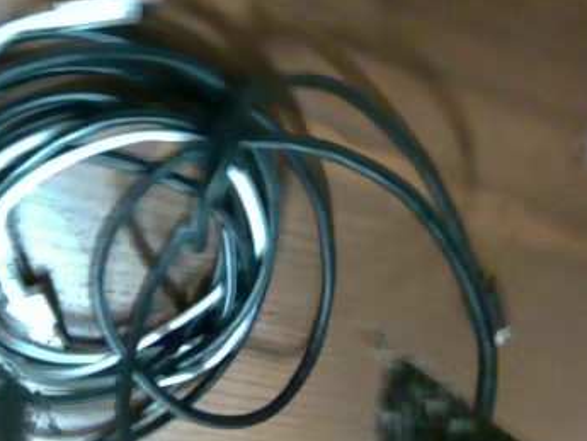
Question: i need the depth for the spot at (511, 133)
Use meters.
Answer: About 0.201 m.

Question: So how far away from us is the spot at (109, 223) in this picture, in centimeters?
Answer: 16.8 cm, roughly.

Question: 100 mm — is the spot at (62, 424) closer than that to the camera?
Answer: no

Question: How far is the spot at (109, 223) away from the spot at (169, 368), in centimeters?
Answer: About 5.2 cm.

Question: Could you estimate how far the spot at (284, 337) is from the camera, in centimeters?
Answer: It's 20.5 cm away.

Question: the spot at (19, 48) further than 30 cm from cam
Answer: no

